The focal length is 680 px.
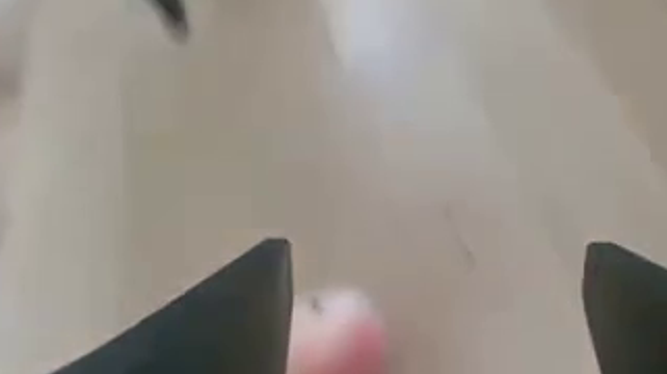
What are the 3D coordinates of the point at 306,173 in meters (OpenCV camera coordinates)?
(-0.010, -0.005, 0.260)

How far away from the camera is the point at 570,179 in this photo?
0.234 m

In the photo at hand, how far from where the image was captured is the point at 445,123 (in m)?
0.262

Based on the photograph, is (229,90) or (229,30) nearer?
(229,90)

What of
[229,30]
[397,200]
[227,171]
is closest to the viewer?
[397,200]

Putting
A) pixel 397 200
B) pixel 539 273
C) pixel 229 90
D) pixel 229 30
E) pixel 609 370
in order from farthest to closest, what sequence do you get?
1. pixel 229 30
2. pixel 229 90
3. pixel 397 200
4. pixel 539 273
5. pixel 609 370

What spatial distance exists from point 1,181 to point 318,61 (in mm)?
143

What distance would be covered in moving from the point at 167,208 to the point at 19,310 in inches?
2.40

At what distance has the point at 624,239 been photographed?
0.215 m

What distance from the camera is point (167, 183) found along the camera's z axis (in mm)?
271

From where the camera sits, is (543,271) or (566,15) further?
(566,15)

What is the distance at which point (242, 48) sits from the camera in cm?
31.6

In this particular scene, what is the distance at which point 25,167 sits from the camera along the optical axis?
0.293m

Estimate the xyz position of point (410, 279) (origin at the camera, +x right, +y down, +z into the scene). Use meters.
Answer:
(0.026, 0.030, 0.222)

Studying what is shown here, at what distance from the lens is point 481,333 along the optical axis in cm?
20.5

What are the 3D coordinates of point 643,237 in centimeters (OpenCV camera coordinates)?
(10.1, 1.7, 21.3)

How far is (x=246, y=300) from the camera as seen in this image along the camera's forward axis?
8.2 cm

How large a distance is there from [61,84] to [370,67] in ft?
0.487

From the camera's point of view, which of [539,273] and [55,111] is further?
[55,111]

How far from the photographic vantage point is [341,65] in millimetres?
295

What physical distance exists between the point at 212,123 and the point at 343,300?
0.123 meters

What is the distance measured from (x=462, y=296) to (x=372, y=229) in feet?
0.134
